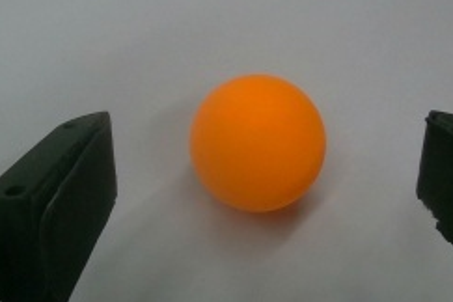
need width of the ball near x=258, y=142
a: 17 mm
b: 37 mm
b
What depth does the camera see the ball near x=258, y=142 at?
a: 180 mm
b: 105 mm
b
